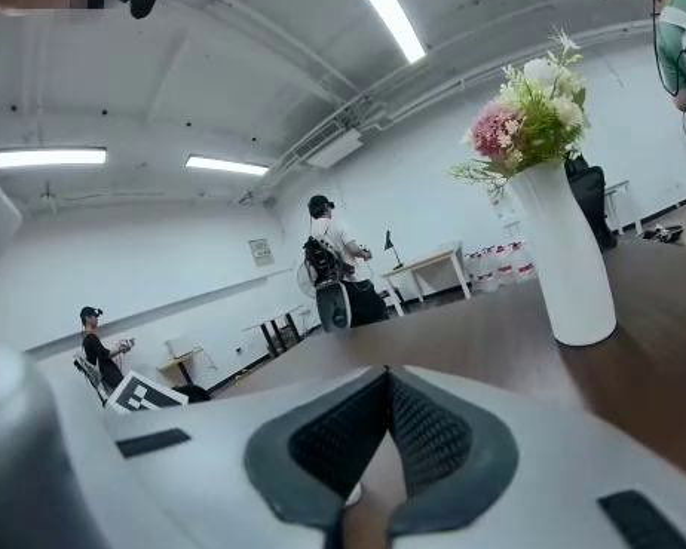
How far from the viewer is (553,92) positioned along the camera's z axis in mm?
123

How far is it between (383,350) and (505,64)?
3.44 metres

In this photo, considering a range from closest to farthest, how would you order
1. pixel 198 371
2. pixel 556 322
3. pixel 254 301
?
pixel 556 322 → pixel 198 371 → pixel 254 301

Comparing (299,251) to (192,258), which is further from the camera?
(299,251)

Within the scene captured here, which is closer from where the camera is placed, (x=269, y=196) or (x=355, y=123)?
(x=355, y=123)

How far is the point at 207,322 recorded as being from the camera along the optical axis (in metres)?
3.27

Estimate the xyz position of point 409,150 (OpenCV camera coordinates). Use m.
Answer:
(0.927, -1.852, 2.940)

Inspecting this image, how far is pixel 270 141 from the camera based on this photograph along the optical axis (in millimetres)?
3206

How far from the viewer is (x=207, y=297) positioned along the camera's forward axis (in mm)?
3371

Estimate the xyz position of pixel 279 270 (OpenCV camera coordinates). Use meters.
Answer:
(-1.237, -0.063, 4.467)

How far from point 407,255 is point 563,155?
3.31 m

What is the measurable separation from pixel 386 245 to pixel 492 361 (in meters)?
2.50

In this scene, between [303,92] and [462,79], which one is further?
[303,92]

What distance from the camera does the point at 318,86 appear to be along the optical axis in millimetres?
2255

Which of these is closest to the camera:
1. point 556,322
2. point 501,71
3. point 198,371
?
point 556,322

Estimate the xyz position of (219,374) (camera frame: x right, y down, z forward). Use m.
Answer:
(-1.889, 1.493, 3.192)

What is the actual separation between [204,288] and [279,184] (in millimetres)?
2397

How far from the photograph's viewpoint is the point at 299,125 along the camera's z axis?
120.46 inches

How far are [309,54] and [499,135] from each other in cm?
282.6

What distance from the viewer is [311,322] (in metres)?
4.67

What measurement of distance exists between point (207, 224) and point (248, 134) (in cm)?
159.4

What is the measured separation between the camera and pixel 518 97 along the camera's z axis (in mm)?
137

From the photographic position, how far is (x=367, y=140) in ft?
10.77
